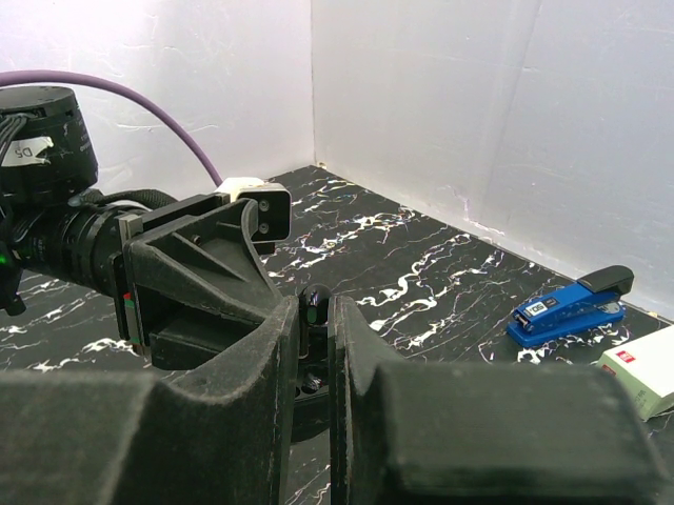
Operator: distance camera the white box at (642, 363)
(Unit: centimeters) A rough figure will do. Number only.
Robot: 37
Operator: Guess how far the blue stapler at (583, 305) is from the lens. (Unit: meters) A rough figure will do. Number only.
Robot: 0.45
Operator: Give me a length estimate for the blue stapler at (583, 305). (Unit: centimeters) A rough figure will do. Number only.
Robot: 15
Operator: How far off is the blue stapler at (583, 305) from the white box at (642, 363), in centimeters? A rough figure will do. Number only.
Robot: 9
